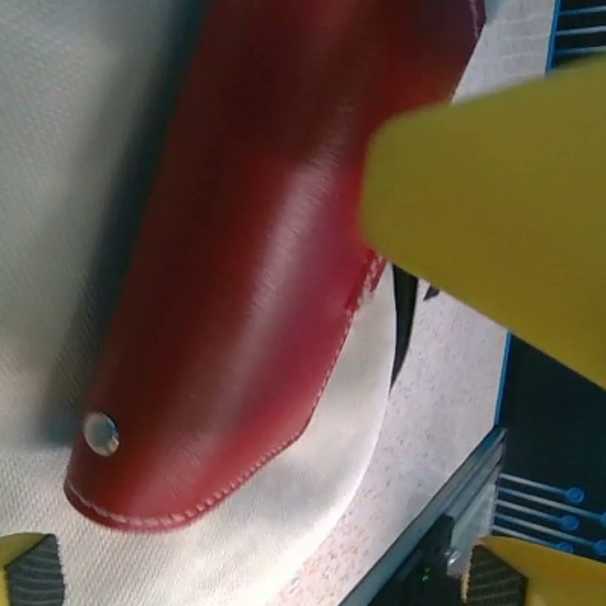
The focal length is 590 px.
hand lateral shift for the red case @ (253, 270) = 0.002 meters left
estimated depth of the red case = 0.147 meters
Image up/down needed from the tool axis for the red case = Up
